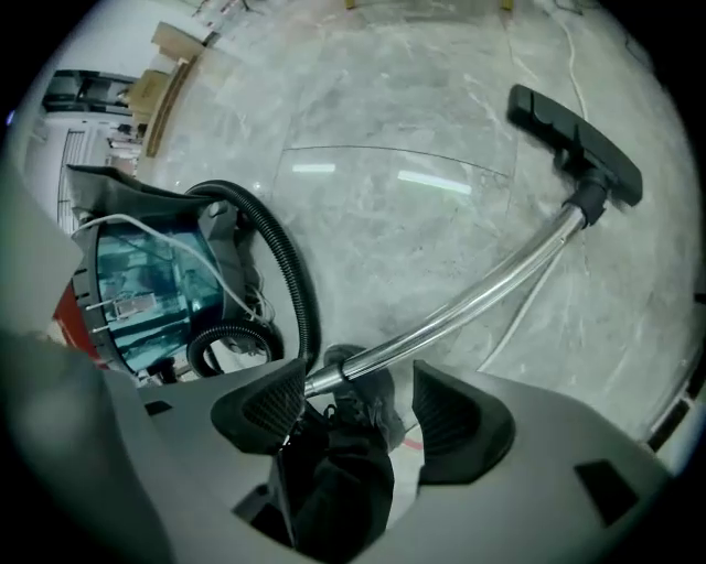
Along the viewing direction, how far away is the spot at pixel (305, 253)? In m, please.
0.284 m
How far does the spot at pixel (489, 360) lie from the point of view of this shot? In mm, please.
185 mm
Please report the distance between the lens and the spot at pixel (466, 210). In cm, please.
17.4 cm
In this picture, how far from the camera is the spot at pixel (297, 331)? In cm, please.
32.6 cm
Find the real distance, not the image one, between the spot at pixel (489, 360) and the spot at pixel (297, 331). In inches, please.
13.3 in
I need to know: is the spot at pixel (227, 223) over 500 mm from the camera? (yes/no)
no
